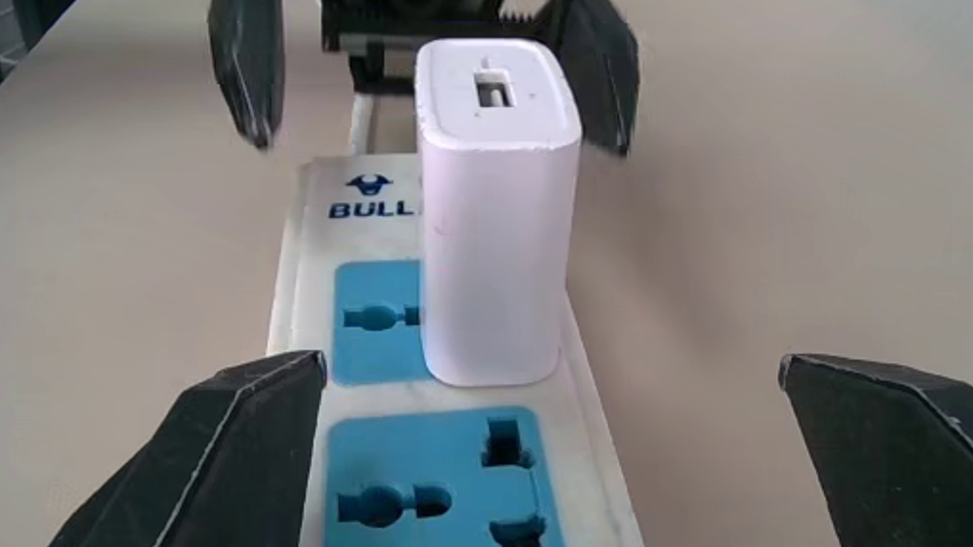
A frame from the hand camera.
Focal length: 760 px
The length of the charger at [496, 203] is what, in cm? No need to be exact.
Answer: 6cm
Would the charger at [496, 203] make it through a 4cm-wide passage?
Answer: yes
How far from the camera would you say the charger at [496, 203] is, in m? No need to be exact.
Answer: 0.12m
